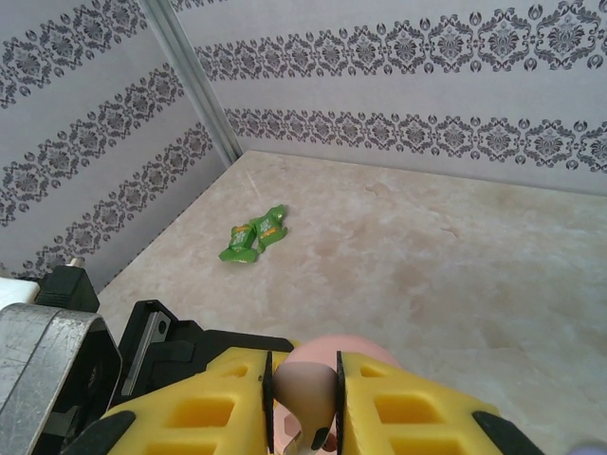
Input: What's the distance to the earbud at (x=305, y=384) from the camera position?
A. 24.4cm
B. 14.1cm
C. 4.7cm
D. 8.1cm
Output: D. 8.1cm
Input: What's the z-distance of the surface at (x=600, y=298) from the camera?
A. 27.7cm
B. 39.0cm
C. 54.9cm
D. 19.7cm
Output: B. 39.0cm
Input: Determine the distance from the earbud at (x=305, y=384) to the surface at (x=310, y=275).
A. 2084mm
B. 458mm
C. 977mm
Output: B. 458mm
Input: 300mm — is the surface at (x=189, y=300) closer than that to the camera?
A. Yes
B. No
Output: B. No
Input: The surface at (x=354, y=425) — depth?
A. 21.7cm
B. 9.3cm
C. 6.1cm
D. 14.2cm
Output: C. 6.1cm
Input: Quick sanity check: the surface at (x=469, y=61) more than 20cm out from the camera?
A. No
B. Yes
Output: B. Yes
